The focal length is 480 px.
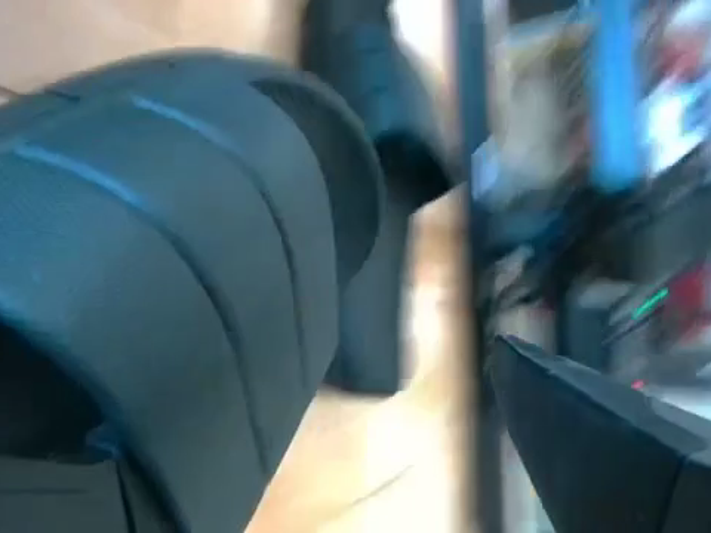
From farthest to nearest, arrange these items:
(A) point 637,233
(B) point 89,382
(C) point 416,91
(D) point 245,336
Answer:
(A) point 637,233 → (C) point 416,91 → (D) point 245,336 → (B) point 89,382

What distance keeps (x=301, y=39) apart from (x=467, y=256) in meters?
0.28

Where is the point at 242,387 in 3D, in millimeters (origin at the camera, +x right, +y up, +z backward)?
(-21, -23, -88)

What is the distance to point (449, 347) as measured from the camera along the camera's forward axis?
1.513ft

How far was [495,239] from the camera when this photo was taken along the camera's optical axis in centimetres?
44.9

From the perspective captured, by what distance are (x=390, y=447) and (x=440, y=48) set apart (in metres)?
0.35

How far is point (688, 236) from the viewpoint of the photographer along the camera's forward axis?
0.38 m

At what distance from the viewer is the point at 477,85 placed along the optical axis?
1.585 ft

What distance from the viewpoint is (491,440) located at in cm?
48.3

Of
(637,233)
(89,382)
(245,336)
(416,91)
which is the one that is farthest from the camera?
(637,233)

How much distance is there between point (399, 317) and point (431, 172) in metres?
0.09

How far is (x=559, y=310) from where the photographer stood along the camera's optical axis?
1.411 feet

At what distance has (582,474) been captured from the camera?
0.254 feet

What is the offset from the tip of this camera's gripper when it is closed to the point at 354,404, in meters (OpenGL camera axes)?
(-0.003, -0.068, -0.196)

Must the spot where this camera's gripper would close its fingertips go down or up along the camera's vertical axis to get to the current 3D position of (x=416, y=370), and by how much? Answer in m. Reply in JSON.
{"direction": "down", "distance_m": 0.065}

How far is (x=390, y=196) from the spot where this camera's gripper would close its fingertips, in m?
0.19

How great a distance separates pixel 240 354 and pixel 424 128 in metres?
0.21

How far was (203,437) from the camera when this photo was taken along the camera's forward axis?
81mm

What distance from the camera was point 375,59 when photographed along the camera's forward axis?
250 millimetres

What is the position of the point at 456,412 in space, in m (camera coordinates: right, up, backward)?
(0.096, -0.139, -0.462)

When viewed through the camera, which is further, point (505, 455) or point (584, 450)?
point (505, 455)

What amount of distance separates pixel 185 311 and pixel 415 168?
0.23 meters

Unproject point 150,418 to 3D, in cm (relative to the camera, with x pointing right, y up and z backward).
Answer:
(-2.8, -2.1, -6.4)

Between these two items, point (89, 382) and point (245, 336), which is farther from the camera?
point (245, 336)

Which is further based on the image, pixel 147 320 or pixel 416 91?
pixel 416 91

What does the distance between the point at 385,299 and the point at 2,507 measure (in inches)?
9.89

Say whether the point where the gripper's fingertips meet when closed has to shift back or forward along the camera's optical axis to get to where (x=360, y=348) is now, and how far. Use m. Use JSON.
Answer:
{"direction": "forward", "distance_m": 0.154}
